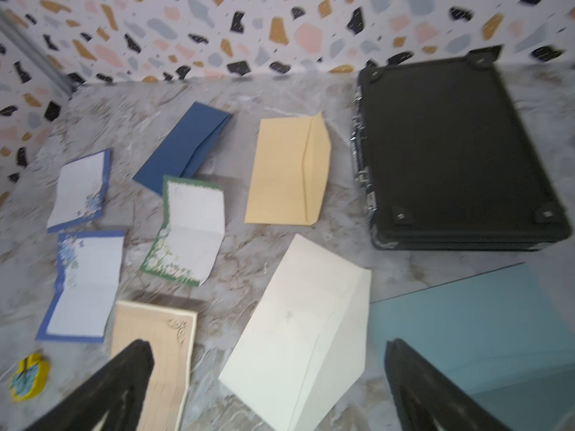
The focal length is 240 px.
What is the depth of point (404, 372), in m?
0.083
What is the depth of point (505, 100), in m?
0.347
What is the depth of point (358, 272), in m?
0.345
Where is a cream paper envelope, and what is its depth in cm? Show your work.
Location: (295, 364)
Edge pixels: (253, 313), (362, 371)
Apparent size = √((362 − 253)² + (371 − 313)²) = 123 px
Actual size ≈ 15.2 cm
Depth = focal length × actual size / apparent size = 240 × 15.2 / 123 = 29.7 cm
